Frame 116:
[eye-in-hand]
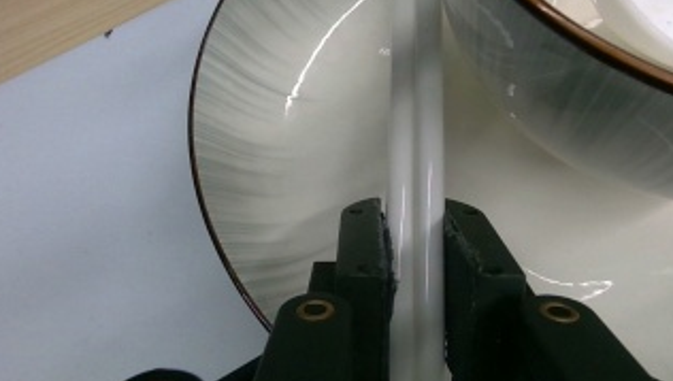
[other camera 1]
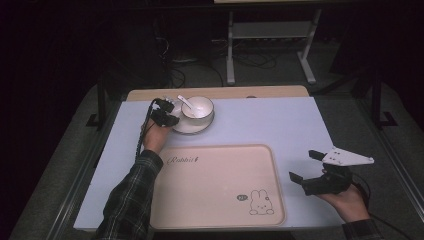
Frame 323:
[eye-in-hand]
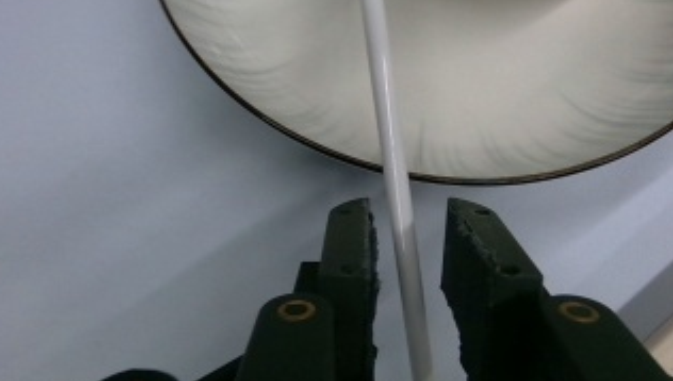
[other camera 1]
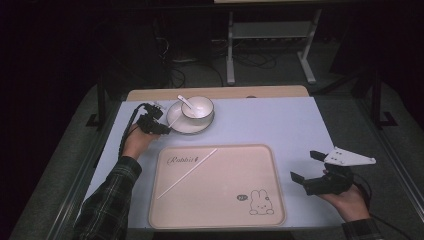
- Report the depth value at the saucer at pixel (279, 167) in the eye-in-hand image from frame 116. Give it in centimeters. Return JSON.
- {"answer_cm": 12.9}
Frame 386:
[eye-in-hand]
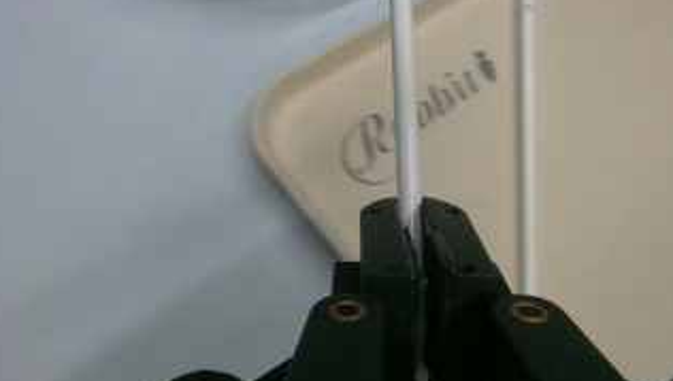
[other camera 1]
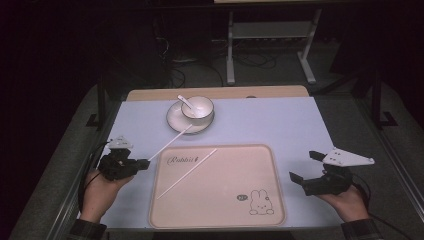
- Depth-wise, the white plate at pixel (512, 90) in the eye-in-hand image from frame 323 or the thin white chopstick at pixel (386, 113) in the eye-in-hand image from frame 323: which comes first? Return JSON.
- {"answer": "thin white chopstick"}
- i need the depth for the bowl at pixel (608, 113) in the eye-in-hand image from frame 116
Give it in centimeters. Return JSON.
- {"answer_cm": 6.6}
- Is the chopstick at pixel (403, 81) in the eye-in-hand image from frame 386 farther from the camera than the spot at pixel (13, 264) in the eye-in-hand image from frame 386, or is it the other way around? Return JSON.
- {"answer": "spot at pixel (13, 264) in the eye-in-hand image from frame 386"}
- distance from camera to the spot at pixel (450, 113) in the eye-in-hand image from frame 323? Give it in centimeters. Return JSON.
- {"answer_cm": 14.0}
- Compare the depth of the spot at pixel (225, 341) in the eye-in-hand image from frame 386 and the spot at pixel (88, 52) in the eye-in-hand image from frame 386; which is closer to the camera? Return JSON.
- {"answer": "spot at pixel (225, 341) in the eye-in-hand image from frame 386"}
